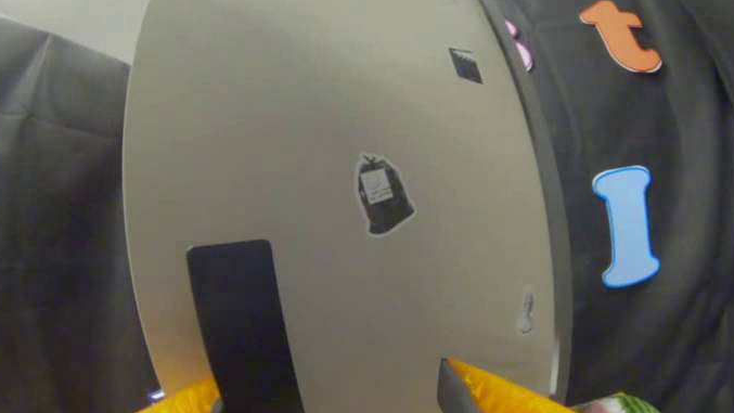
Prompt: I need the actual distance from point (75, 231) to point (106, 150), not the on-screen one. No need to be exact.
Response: roughly 11in

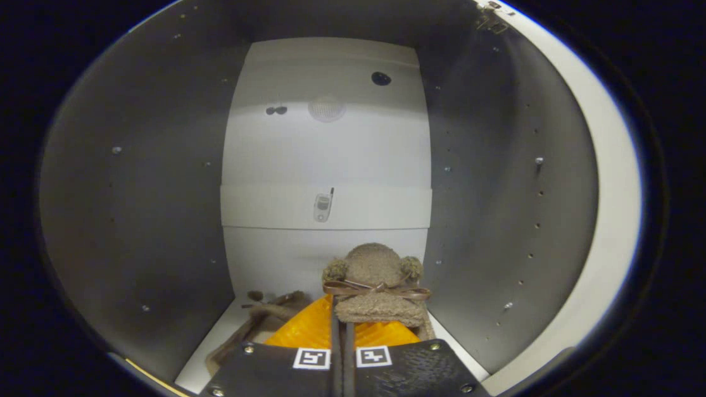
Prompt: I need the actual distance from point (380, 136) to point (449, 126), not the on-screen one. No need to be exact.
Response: roughly 4in

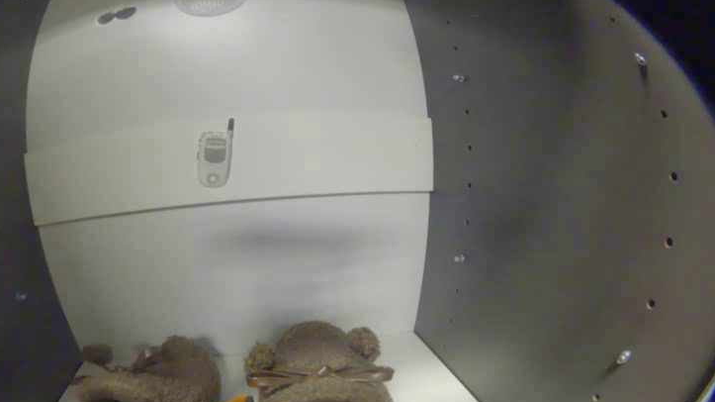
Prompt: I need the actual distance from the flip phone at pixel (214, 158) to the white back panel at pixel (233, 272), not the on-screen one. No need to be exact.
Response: roughly 4in

